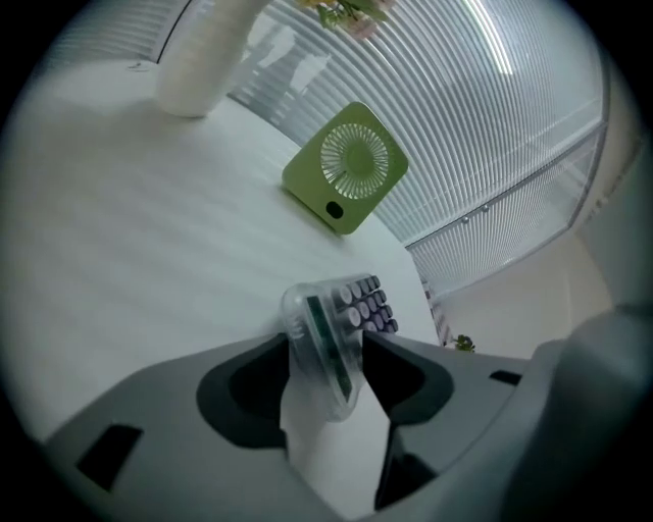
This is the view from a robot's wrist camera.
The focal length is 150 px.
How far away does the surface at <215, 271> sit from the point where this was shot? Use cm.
It's roughly 9.3 cm from the lens.

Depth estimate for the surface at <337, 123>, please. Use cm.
Maybe 15.6 cm.

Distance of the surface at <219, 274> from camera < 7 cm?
No

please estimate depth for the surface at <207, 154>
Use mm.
I'd say 119 mm.

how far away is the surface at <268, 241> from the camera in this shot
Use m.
Approximately 0.138 m.

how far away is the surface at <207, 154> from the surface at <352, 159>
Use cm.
That's roughly 17.7 cm.

